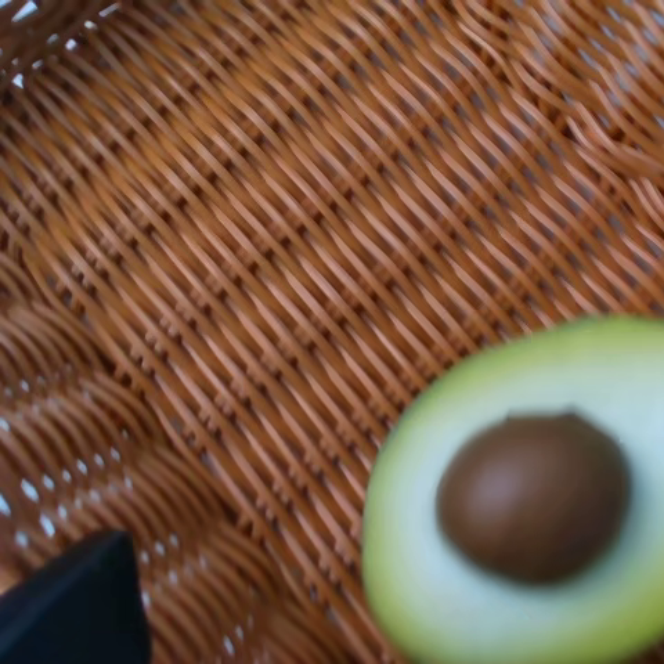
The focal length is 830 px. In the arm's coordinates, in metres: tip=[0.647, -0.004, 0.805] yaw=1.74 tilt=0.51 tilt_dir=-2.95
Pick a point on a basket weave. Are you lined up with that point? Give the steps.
Basket weave: pixel (278, 208)
Where the gripper would land: (468, 525)
Offset right in the picture ~ -0.047 m
Offset up in the picture ~ 0.075 m
Picture right, in the arm's axes = (cos(yaw), sin(yaw)) = (cos(1.74), sin(1.74)) = (-0.168, 0.986)
Picture up, in the arm's axes = (-sin(yaw), cos(yaw)) = (-0.986, -0.168)
Move = offset right * picture right + offset up * picture up = -0.047 * (-0.168, 0.986) + 0.075 * (-0.986, -0.168) = (-0.066, -0.059) m
New position = tip + move = (0.647, -0.004) + (-0.066, -0.059) = (0.581, -0.063) m
Length of the move = sqrt((-0.066)**2 + (-0.059)**2) = 0.089 m
Lined up (within 0.02 m)? 0.089 >= 0.02, so no
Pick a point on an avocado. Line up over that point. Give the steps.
Avocado: pixel (581, 484)
Where the gripper would land: (468, 525)
Offset right in the picture ~ 0.021 m
Offset up in the picture ~ 0.008 m
Picture right, in the arm's axes = (cos(yaw), sin(yaw)) = (cos(1.74), sin(1.74)) = (-0.168, 0.986)
Picture up, in the arm's axes = (-sin(yaw), cos(yaw)) = (-0.986, -0.168)
Move = offset right * picture right + offset up * picture up = 0.021 * (-0.168, 0.986) + 0.008 * (-0.986, -0.168) = (-0.011, 0.019) m
New position = tip + move = (0.647, -0.004) + (-0.011, 0.019) = (0.636, 0.015) m
Length of the move = sqrt((-0.011)**2 + 0.019**2) = 0.022 m
Lined up already (within 0.02 m)? 0.022 >= 0.02, so no
